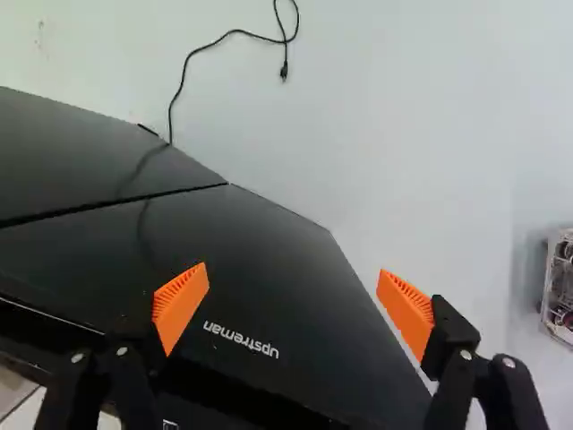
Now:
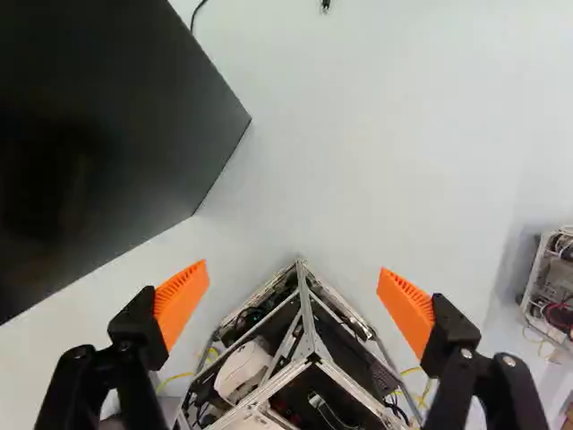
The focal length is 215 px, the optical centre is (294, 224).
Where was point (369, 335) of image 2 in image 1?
hidden
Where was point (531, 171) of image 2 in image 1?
[523, 179]
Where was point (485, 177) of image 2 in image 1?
[475, 196]
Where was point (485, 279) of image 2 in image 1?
[497, 292]
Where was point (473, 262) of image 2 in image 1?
[480, 279]
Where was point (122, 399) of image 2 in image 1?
on the gripper
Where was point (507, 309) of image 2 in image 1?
[528, 318]
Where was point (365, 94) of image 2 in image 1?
[336, 145]
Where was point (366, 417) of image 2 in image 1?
out of view
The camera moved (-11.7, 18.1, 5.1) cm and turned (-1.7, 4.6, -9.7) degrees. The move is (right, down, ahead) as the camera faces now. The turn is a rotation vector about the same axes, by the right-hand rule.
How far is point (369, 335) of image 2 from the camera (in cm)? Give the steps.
In image 1: hidden, so can't triangulate
Depth by eye ≈ 97.2 cm
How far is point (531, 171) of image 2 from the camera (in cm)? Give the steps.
In image 1: (523, 179)
Lens distortion: too large to triangulate
Depth by eye ≈ 92.6 cm
